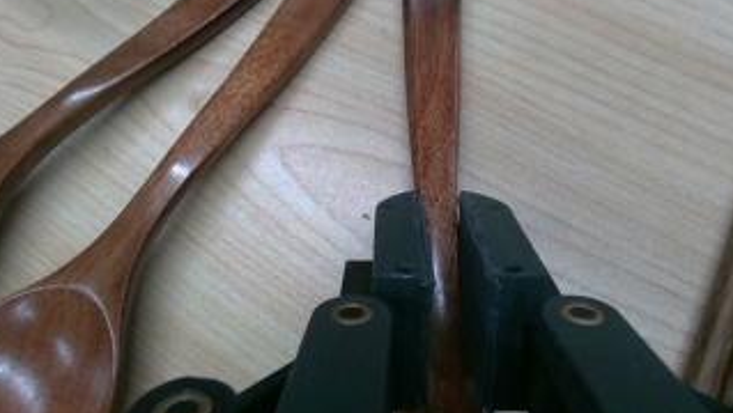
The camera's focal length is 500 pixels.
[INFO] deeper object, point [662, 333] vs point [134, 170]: Point [134, 170]
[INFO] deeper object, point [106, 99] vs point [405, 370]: Point [106, 99]
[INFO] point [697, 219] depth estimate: 11 centimeters
